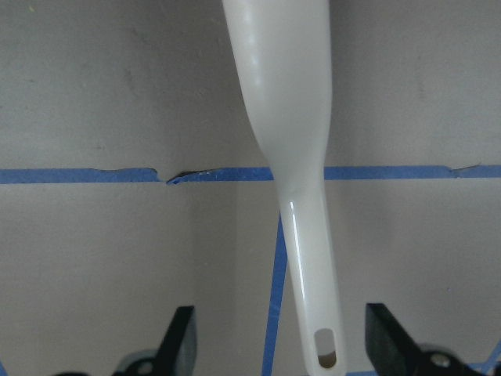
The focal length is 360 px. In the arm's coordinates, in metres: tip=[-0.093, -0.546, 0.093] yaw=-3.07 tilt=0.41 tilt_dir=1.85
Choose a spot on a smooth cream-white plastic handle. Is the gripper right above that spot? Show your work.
Smooth cream-white plastic handle: pixel (280, 37)
Going straight down, the gripper lands at: (256, 206)
Error right in the picture: about 0.006 m
Error up in the picture: about 0.112 m
Picture right, in the arm's axes = (cos(yaw), sin(yaw)) = (cos(-3.07), sin(-3.07)) = (-0.997, -0.072)
Picture up, in the arm's axes = (-sin(yaw), cos(yaw)) = (0.072, -0.997)
Move = error right * picture right + error up * picture up = 0.006 * (-0.997, -0.072) + 0.112 * (0.072, -0.997) = (0.002, -0.112) m
Target = tip + move = (-0.093, -0.546) + (0.002, -0.112) = (-0.091, -0.658) m
Length of the move = sqrt(0.002^2 + (-0.112)^2) = 0.112 m
Lined up (within 0.02 m)? 0.112 >= 0.02, so no
